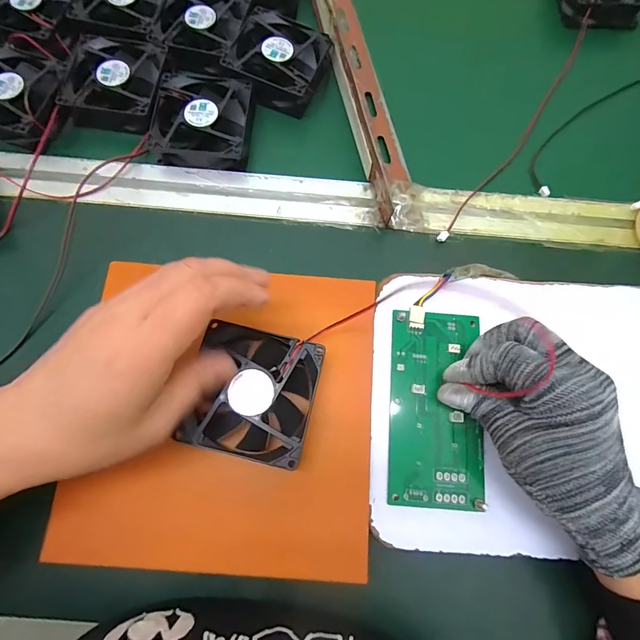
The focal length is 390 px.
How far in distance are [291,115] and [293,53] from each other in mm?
50

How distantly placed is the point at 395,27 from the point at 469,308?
392mm

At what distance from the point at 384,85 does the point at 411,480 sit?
49.0 centimetres

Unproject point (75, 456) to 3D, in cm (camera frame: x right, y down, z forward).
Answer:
(-11.7, 6.5, 18.6)

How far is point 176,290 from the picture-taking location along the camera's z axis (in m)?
0.182

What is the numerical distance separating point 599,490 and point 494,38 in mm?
521

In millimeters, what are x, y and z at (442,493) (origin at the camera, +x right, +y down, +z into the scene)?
(82, 116, 261)

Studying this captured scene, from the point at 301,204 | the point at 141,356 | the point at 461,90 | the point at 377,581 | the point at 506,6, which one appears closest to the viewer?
the point at 141,356

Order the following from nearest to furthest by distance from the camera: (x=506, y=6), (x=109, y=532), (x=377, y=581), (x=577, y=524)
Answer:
1. (x=577, y=524)
2. (x=109, y=532)
3. (x=377, y=581)
4. (x=506, y=6)

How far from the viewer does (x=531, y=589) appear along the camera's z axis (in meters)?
0.285

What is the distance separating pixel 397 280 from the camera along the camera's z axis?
0.995 ft

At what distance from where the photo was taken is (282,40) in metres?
0.354

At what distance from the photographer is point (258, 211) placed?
0.335 m

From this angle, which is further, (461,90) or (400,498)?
(461,90)

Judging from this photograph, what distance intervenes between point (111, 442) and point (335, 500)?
0.142 m

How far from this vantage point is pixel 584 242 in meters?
0.335

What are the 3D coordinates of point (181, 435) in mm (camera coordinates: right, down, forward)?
(-85, 71, 240)

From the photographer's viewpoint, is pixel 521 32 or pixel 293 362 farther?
pixel 521 32

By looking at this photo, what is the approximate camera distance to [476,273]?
304 mm

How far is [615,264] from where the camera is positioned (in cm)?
32.8

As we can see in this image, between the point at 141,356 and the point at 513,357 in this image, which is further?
the point at 513,357

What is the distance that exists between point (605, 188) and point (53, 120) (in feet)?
1.914

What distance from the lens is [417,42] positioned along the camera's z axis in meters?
0.488
